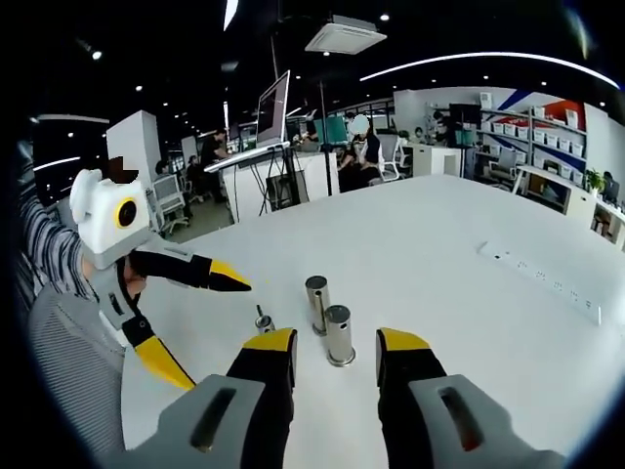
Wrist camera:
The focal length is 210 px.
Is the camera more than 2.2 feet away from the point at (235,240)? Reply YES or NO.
NO

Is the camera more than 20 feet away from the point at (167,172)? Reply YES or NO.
NO

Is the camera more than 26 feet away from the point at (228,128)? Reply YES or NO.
NO

